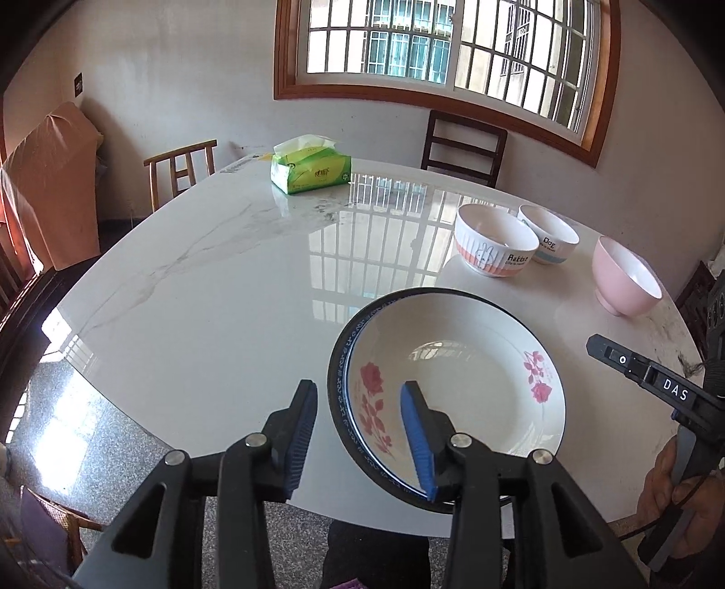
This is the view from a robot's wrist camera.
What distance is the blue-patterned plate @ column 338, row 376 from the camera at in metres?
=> approx. 0.188 m
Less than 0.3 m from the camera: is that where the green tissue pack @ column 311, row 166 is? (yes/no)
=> no
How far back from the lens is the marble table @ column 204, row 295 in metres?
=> approx. 0.279 m
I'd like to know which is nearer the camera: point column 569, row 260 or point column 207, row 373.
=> point column 207, row 373
